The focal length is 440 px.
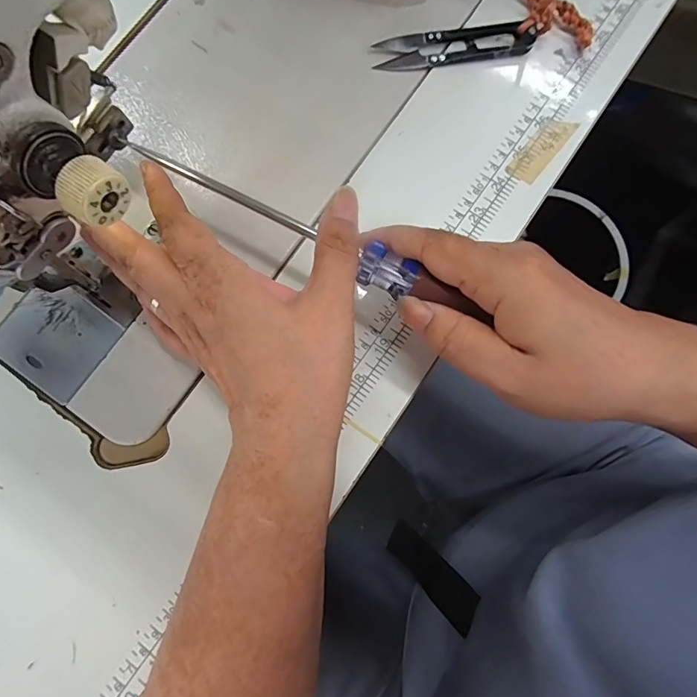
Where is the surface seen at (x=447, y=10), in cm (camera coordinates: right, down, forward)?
(6.6, -22.6, 29.1)

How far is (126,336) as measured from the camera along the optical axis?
258mm

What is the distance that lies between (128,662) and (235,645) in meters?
0.102

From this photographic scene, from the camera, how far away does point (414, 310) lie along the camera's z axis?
0.674 feet

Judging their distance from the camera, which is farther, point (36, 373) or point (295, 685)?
point (36, 373)

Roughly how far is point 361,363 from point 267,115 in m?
0.179

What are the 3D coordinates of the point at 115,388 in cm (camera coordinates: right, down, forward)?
(-13.6, 2.3, 25.3)

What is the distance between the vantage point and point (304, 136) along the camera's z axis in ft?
0.941

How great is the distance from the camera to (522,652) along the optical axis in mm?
203

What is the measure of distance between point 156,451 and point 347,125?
232 millimetres

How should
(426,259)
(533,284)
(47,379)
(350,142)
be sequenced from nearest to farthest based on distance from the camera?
(533,284) → (426,259) → (47,379) → (350,142)

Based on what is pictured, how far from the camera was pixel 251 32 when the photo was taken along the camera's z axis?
290 mm

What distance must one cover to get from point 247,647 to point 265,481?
0.062m

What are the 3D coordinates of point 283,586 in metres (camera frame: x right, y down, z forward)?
(-0.026, 0.094, 0.173)

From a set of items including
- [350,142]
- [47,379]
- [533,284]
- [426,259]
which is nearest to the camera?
[533,284]

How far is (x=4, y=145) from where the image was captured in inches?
5.17

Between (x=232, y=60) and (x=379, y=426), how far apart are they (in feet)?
0.848

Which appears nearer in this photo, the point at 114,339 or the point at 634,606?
the point at 634,606

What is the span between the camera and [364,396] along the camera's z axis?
0.815ft

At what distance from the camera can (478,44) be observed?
0.926 feet

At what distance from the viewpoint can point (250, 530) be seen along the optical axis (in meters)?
0.174

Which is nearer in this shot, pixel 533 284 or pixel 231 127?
pixel 533 284

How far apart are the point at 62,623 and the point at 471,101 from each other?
38.0cm
